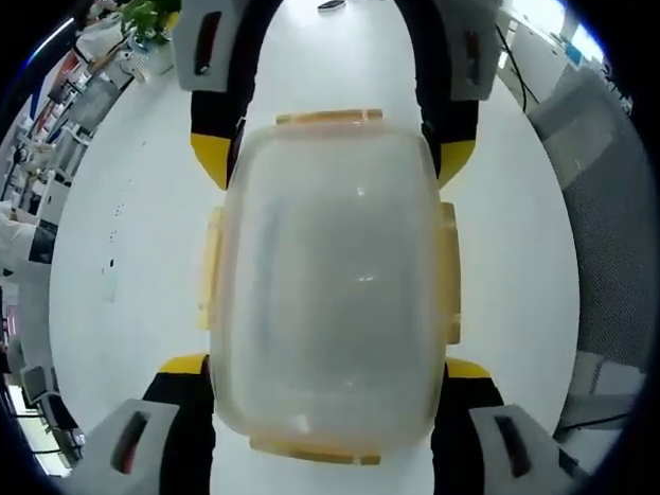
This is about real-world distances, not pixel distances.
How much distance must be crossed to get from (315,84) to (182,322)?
313 millimetres

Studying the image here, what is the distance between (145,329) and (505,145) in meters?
0.46

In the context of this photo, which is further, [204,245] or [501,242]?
[204,245]

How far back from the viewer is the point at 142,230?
215mm

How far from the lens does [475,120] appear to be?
7.2 centimetres

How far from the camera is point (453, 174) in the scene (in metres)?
0.10

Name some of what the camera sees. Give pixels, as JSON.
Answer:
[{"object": "grey mesh chair", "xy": [610, 194]}, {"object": "clear plastic food container", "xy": [331, 279]}, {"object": "potted plant", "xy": [149, 14]}, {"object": "white table", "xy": [129, 237]}]

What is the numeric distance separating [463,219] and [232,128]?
17.7cm

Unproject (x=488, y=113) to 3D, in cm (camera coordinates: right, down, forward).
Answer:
(20.0, -17.0, 19.1)

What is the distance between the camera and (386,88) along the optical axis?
0.705 ft

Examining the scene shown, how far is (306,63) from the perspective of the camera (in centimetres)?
25.2

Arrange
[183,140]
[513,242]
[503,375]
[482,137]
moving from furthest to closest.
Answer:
[183,140]
[482,137]
[513,242]
[503,375]

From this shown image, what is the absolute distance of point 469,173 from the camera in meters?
0.17

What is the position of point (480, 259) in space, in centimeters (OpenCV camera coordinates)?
(12.3, 0.9, 15.4)

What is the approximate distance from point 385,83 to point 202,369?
0.32 metres

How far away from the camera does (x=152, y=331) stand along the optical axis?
179 mm

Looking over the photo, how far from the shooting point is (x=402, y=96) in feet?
0.68

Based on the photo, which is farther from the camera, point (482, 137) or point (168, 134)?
point (168, 134)
